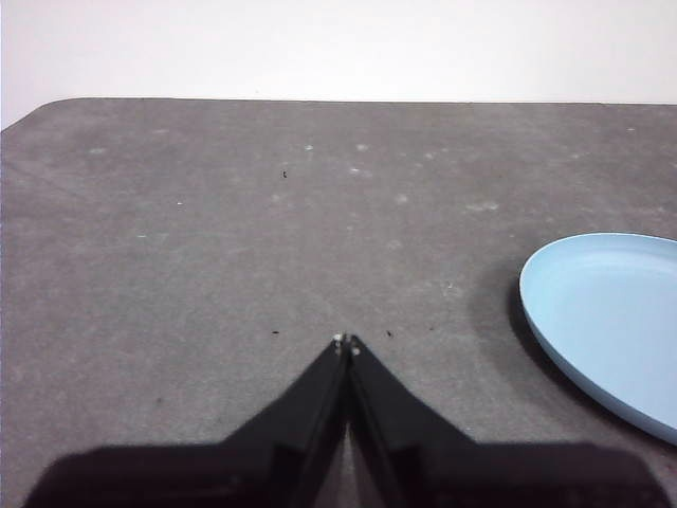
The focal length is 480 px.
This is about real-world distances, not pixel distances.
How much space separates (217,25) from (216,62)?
1.94 inches

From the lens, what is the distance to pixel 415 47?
715 mm

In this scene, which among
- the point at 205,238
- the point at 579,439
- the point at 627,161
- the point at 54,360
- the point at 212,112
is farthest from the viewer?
the point at 212,112

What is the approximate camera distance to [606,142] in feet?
2.082

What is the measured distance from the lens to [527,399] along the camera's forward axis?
10.55 inches

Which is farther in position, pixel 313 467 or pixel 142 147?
pixel 142 147

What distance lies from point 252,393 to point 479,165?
0.397 m

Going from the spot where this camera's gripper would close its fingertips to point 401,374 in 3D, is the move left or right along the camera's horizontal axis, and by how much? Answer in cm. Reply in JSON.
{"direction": "right", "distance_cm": 3.2}

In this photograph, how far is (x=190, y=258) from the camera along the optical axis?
36.6 centimetres

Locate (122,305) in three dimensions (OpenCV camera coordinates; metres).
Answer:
(-0.148, 0.033, 0.318)

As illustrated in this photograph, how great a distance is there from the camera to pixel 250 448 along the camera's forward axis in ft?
0.189

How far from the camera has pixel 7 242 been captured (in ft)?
1.223

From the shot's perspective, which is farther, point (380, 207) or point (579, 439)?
point (380, 207)

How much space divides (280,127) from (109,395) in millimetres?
445

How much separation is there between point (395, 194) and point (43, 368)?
12.88 inches

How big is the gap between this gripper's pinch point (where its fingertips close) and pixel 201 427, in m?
0.146

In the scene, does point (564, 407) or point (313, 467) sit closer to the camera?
point (313, 467)

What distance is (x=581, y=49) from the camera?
0.743m

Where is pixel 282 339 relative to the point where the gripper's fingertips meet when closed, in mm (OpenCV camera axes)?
(-40, 26, 166)

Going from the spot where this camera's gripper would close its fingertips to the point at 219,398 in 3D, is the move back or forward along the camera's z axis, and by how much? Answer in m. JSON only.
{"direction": "forward", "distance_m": 0.126}

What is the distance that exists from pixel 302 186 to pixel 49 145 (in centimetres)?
29.8

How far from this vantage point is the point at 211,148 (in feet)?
1.827

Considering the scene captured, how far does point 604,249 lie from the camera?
373mm

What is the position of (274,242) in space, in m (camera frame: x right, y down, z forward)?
(-0.059, -0.010, 0.391)

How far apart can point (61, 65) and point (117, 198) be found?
0.372 metres

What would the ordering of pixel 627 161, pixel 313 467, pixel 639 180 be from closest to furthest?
pixel 313 467, pixel 639 180, pixel 627 161

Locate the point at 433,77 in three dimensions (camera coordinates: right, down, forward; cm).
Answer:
(13.3, -27.3, 74.3)
